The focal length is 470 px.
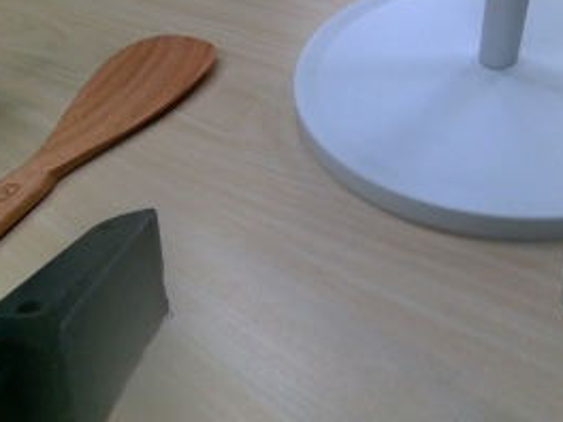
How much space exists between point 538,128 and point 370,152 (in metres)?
0.070

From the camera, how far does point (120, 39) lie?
33.7 cm

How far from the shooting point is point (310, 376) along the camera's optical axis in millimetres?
149

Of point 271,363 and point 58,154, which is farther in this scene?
point 58,154

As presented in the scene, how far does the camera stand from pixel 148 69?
28.6cm

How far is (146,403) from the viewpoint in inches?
6.13

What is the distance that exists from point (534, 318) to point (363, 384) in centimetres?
5.9

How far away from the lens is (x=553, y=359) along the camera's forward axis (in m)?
0.135

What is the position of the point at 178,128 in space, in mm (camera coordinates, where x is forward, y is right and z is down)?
(251, -54, -44)

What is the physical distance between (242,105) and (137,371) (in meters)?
0.147

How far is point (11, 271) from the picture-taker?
8.19 inches

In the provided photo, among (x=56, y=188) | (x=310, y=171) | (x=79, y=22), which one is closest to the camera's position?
(x=310, y=171)

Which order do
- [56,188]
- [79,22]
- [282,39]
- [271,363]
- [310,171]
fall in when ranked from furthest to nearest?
[79,22]
[282,39]
[56,188]
[310,171]
[271,363]

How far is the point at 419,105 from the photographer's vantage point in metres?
0.208

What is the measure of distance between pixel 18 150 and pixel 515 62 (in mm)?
266

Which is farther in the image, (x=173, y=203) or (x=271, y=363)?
(x=173, y=203)

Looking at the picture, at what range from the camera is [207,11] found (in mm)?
341

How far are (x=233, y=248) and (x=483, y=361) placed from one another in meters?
0.101

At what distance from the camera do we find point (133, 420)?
0.502 ft

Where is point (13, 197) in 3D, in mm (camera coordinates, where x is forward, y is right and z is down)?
(229, -125, -7)

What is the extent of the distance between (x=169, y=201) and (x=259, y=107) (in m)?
0.072

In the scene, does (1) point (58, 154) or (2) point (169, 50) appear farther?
(2) point (169, 50)

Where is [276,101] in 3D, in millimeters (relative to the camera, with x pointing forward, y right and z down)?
(250, -2, -59)
